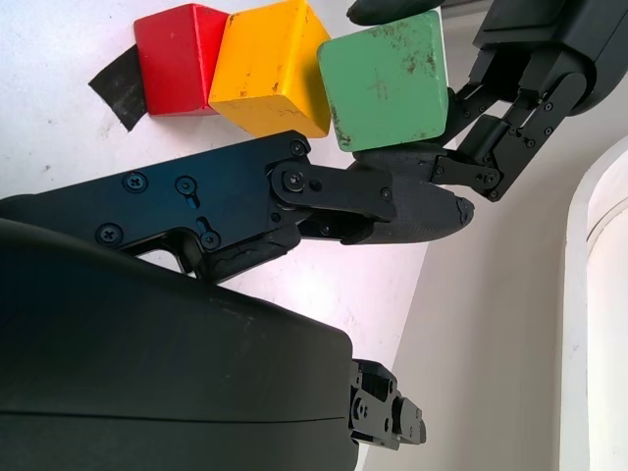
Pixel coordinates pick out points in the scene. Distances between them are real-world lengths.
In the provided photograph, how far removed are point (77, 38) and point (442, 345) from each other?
84.5cm

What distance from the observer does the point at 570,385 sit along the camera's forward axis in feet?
1.878

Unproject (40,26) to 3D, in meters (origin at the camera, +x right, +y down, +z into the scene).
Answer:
(-0.124, -0.093, 0.168)

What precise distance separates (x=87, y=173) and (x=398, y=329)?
0.584 m

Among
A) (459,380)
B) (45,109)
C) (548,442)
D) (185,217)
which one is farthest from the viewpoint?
(459,380)

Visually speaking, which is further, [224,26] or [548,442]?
[548,442]

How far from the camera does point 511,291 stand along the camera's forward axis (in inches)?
35.82

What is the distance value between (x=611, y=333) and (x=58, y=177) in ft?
3.161

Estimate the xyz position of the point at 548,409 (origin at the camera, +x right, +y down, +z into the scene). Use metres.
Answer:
(0.426, 0.326, 0.720)

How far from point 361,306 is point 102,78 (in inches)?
15.85

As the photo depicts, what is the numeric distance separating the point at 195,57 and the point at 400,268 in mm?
525

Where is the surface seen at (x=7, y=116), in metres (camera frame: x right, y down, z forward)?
(-0.133, -0.051, 0.161)

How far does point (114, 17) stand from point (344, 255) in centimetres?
32.7

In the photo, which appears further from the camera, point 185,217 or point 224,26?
point 224,26

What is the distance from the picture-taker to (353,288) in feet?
1.618

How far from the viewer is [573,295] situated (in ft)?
2.174

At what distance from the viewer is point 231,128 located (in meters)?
0.276

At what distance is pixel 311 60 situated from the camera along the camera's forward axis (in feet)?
0.601

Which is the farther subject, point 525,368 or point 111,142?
point 525,368

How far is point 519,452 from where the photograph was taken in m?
0.688

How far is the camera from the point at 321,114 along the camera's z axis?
0.197m

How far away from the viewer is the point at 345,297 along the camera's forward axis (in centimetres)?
47.4

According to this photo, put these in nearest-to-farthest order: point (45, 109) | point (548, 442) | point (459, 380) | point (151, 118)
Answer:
1. point (45, 109)
2. point (151, 118)
3. point (548, 442)
4. point (459, 380)
